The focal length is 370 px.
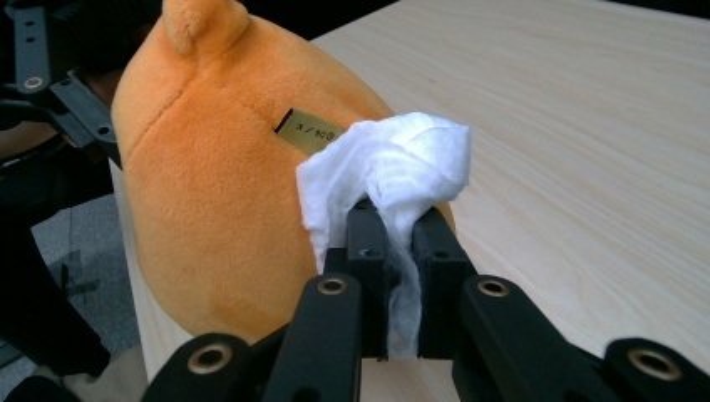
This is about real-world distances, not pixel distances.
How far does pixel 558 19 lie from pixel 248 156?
0.48m

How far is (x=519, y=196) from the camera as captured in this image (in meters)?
0.27

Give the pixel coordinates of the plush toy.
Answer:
(210, 193)

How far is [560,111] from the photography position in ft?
1.06

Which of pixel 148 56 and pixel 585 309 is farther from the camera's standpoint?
pixel 585 309

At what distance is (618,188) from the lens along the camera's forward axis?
25.5 cm

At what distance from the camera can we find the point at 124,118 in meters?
0.12

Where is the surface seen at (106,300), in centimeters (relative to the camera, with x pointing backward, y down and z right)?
(-114.2, 31.6, -78.5)

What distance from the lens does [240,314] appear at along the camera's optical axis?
107 mm

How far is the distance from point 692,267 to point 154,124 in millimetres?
282

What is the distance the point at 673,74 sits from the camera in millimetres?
325

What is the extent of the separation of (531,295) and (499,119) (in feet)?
0.58

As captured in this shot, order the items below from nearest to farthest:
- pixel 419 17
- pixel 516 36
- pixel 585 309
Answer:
pixel 585 309
pixel 516 36
pixel 419 17

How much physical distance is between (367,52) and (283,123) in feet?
1.34

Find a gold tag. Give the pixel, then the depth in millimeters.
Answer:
(308, 131), 108 millimeters

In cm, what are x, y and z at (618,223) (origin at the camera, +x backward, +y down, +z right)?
(-23.6, 1.5, 17.3)

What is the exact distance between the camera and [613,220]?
239 millimetres

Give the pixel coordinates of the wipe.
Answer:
(394,168)

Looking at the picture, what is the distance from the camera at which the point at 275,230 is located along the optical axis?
3.99 inches

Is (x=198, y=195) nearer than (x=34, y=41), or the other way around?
(x=198, y=195)
